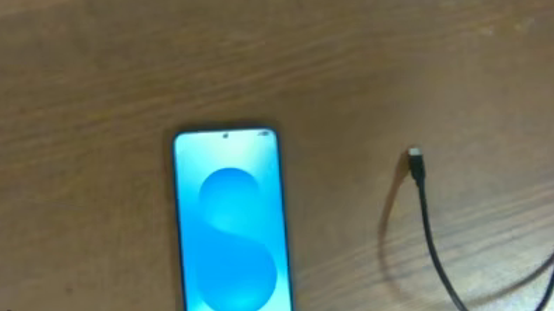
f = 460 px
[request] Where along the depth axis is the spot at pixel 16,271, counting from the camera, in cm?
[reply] 29.0 cm.
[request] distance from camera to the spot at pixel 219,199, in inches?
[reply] 12.4 in.
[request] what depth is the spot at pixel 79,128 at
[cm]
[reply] 31.1 cm.
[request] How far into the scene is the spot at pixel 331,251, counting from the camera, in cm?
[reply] 33.8 cm.
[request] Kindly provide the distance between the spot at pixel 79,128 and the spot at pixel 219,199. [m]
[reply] 0.108 m.
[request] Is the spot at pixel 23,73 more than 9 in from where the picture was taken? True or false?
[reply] True.
